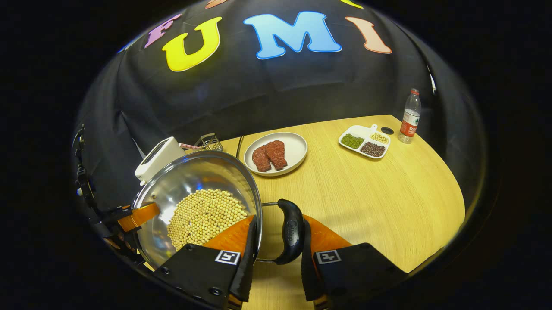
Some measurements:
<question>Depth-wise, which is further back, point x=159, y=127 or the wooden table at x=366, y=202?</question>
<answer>Point x=159, y=127.</answer>
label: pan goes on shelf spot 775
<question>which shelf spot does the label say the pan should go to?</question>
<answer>the label says it goes on shelf spot 775.</answer>
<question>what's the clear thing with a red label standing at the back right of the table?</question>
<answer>a plastic bottle</answer>
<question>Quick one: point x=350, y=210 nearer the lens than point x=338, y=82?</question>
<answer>Yes.</answer>
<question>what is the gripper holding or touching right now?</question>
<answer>the black handle of a metal pan</answer>
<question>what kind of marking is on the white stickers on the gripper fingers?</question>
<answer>black and white square tag patterns</answer>
